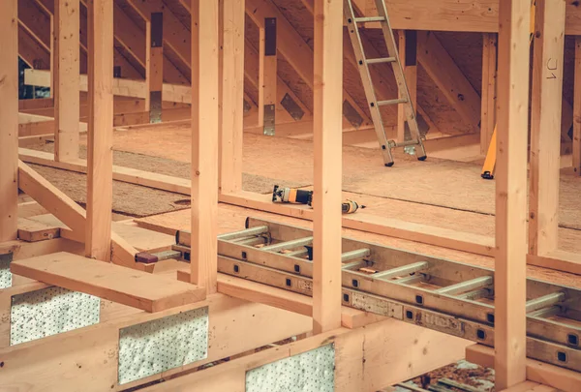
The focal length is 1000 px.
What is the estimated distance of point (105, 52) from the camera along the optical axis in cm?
358

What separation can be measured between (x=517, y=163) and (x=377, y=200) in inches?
81.3

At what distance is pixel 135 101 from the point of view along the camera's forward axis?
8148 mm

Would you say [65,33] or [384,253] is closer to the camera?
[384,253]

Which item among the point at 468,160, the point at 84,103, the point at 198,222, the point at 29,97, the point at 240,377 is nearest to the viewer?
the point at 240,377

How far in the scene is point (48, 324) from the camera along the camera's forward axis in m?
3.53

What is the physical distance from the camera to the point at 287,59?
7301 millimetres

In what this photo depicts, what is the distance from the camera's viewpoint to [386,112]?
24.3 feet

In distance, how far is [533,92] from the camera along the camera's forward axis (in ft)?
11.6

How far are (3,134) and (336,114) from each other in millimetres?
1713

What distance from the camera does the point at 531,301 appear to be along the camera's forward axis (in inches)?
117

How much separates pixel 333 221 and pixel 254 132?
4.07 meters

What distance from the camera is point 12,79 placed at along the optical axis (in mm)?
4039

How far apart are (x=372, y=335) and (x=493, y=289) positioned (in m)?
0.43

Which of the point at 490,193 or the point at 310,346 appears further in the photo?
the point at 490,193

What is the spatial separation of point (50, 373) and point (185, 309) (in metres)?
0.51

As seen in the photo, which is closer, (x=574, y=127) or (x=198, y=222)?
(x=198, y=222)

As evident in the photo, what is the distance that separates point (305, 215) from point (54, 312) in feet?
4.10

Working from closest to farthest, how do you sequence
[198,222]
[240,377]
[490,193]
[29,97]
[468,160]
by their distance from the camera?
[240,377], [198,222], [490,193], [468,160], [29,97]

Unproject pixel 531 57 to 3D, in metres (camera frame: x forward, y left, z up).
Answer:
(5.50, -1.32, 0.76)

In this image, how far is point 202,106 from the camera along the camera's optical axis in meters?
3.25

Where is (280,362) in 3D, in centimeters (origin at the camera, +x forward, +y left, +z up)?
(285, 3, -48)

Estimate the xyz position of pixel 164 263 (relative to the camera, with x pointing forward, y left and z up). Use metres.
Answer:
(3.92, 0.50, -0.27)
